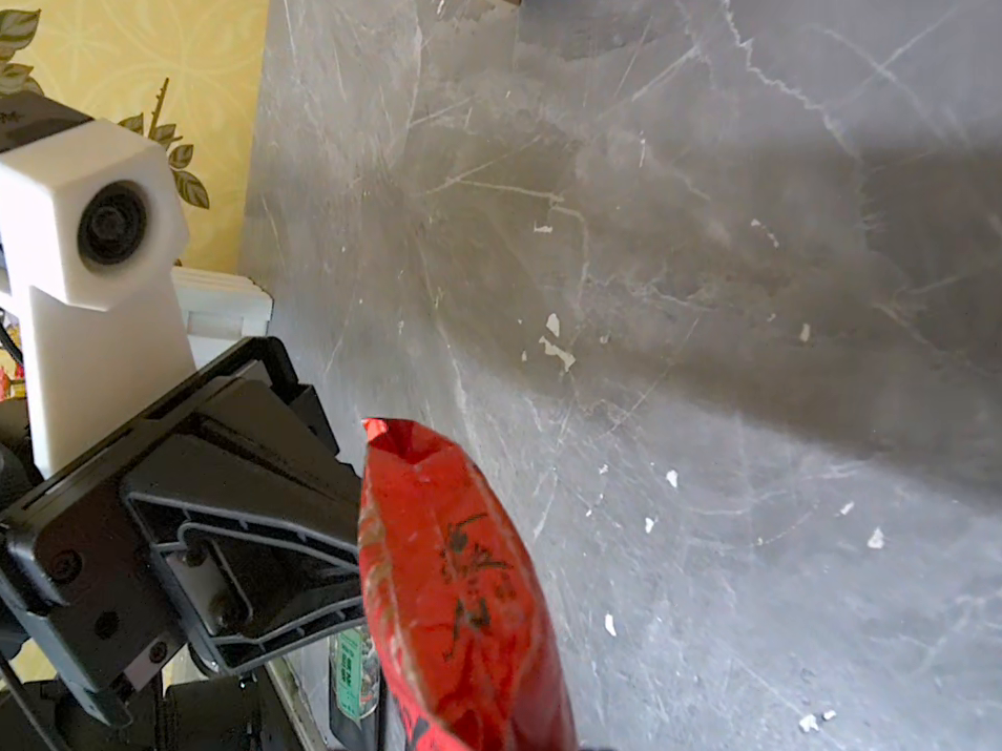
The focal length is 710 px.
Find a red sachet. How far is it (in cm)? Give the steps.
Location: (459, 623)
Endpoints: (405, 734), (564, 685)
Span in the image = sqrt((564 - 405)**2 + (734 - 685)**2) = 166 px
Actual span ~ 2.1 cm
Distance from the camera = focal length * actual span / span in the image = 710 * 2.1 / 166 = 9.0 cm
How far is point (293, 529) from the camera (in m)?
0.182
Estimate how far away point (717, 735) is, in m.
0.210
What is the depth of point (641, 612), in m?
0.238
